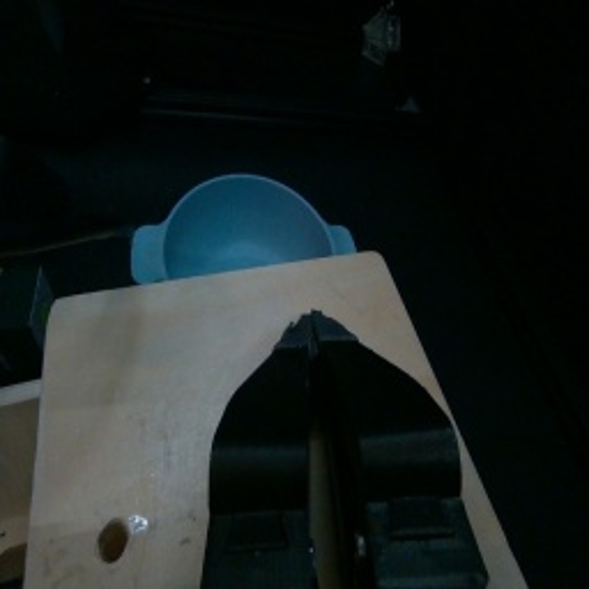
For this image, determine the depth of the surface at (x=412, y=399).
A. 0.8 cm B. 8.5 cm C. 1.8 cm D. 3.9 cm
B.
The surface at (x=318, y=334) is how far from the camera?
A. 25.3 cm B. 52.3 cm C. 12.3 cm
C.
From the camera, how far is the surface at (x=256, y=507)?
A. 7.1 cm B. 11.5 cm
A.
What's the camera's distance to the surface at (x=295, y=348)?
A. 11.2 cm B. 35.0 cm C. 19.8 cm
A.
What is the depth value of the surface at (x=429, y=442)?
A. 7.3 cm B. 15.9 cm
A.
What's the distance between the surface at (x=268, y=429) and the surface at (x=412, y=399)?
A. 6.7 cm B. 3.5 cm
B.
